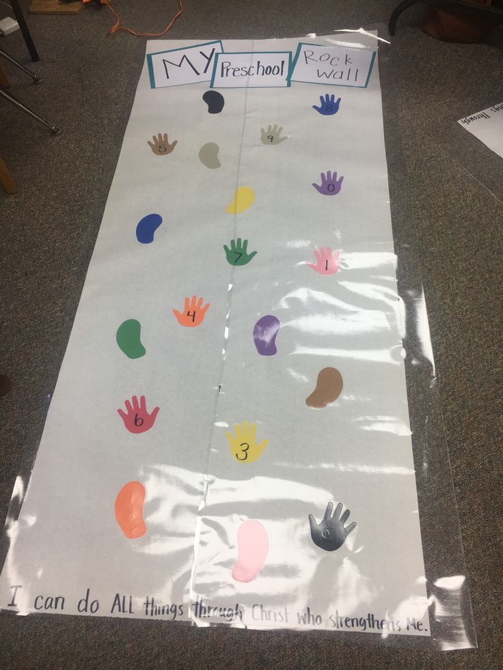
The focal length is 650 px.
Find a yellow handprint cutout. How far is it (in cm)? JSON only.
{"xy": [245, 443], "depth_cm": 161.9}
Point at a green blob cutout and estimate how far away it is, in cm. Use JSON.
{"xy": [130, 339], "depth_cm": 177.3}
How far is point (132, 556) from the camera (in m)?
1.524
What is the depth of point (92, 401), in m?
1.698
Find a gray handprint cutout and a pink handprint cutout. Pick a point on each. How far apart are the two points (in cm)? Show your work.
Gray handprint cutout: at (331, 528), depth ≈ 152.8 cm
Pink handprint cutout: at (137, 415), depth ≈ 166.9 cm
Difference across the image ≈ 53.6 cm
Depth difference = 166.9 - 152.8 = 14.1 cm
Distance = √(difference across the image² + depth difference²) = √(53.6² + 14.1²) = 55.4 cm
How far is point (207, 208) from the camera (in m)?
1.988
